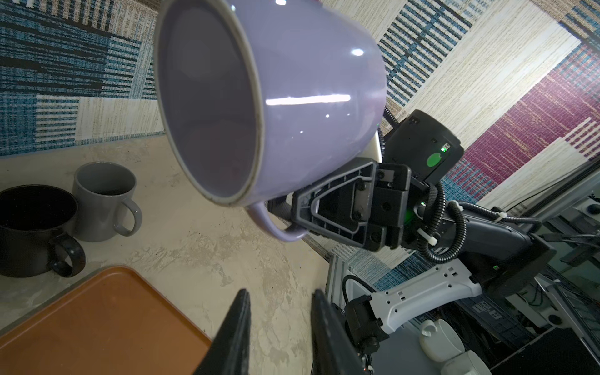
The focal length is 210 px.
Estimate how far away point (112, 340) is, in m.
0.303
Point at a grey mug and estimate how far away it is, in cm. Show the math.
Location: (103, 201)
Edges: (104, 240), (110, 162)
Size in the image = √((110 - 104)² + (240 - 162)²) = 78 px
Actual size ≈ 13.5 cm
Distance = focal length · actual size / size in the image = 210 · 13.5 / 78 = 36.3 cm
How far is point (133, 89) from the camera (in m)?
0.565
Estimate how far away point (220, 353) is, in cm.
5.9
